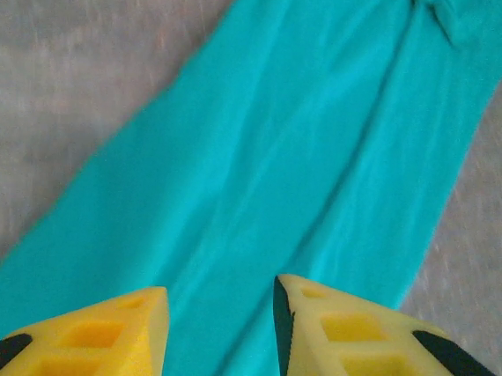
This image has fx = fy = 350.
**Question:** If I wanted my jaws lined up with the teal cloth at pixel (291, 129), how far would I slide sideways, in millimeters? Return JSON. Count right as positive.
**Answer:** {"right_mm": 41}

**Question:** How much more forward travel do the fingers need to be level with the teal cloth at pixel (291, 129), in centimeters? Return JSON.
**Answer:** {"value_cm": 12.3}

